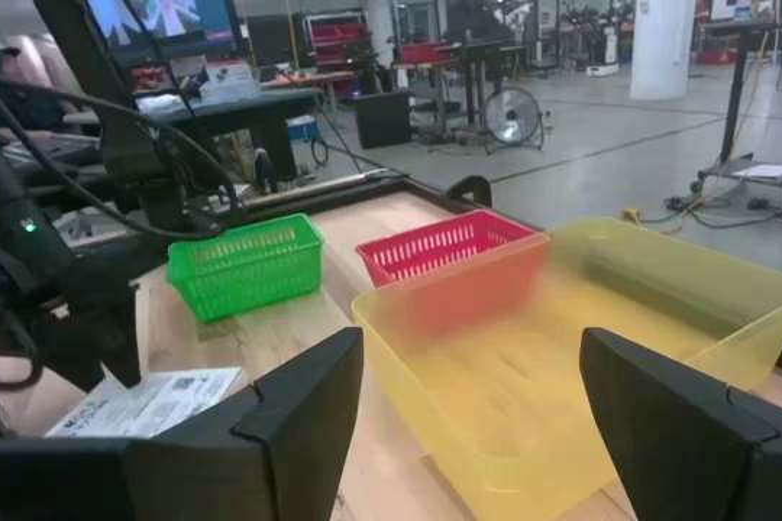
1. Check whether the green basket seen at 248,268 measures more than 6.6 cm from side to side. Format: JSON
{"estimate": true}
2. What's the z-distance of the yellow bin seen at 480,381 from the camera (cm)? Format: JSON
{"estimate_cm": 34.7}
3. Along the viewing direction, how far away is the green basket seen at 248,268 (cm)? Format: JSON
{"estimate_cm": 46.3}
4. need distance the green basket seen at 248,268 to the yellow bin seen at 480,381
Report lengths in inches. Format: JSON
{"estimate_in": 10.2}
